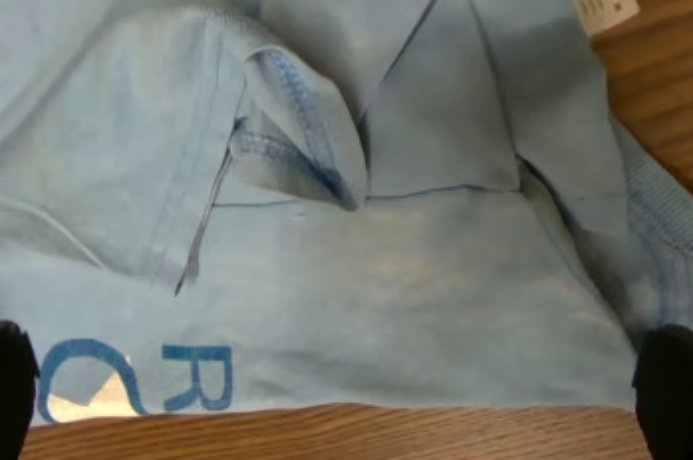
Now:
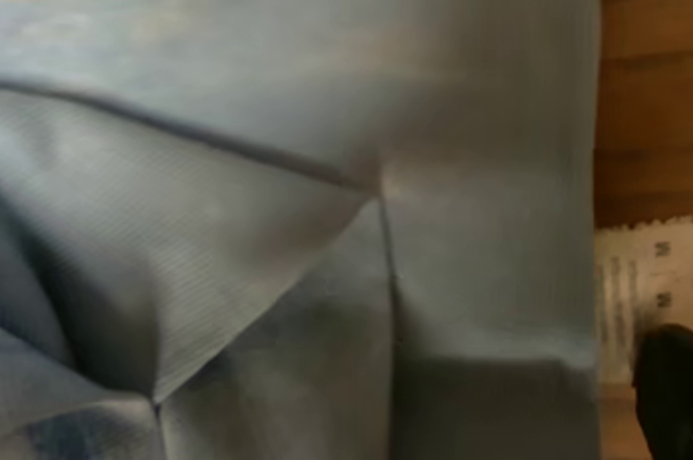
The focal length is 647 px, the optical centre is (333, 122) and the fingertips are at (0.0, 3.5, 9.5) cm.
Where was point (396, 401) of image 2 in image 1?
[493, 67]
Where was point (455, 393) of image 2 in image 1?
[519, 52]
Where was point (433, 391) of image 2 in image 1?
[508, 56]
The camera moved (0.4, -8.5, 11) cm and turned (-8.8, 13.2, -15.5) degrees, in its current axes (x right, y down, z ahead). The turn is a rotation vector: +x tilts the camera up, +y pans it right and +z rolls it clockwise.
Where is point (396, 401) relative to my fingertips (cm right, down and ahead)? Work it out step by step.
Match in image 1: (493, 67)
Lens distortion: small
With the camera's turn undone = (493, 67) rotated by (8.8, -13.2, 15.5) degrees = (366, -6)
Parallax in y = -6 − 401 = -407 px
Pixels from centre = -6 − 122 = -128 px
Depth = (focal length × move down − pixels from centre × move ahead) / parallax = (647 × (-8.5) − (-128) × 11) / (-407) = (-5499.5 − (-1408)) / (-407) = -4091.5 / (-407) = 10.1 cm
Right of the camera = (x − centre x) × depth / focal length = (396 − 333) × 10.1 / 647 = 1.0 cm
Down from the camera = (y − centre y) × depth / focal length = (401 − 122) × 10.1 / 647 = 4.4 cm
From the fingertips = (right, down, depth) − fingertips = (1.0, 4.4, 10.1) − (0.0, 3.5, 9.5) = (1.0, 0.9, 0.6) cm
Between the fingers? maybe
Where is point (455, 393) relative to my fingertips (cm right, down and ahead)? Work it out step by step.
Match in image 1: (519, 52)
Lens distortion: small
With the camera's turn undone = (519, 52) rotated by (8.8, -13.2, 15.5) degrees = (394, -13)
Parallax in y = -13 − 393 = -406 px
Pixels from centre = -13 − 122 = -135 px
Depth = (focal length × move down − pixels from centre × move ahead) / parallax = (647 × (-8.5) − (-135) × 11) / (-406) = (-5499.5 − (-1485)) / (-406) = -4014.5 / (-406) = 9.9 cm
Right of the camera = (x − centre x) × depth / focal length = (455 − 333) × 9.9 / 647 = 1.9 cm
Down from the camera = (y − centre y) × depth / focal length = (393 − 122) × 9.9 / 647 = 4.1 cm
From the fingertips = (right, down, depth) − fingertips = (1.9, 4.1, 9.9) − (0.0, 3.5, 9.5) = (1.9, 0.6, 0.4) cm
Between the fingers? yes
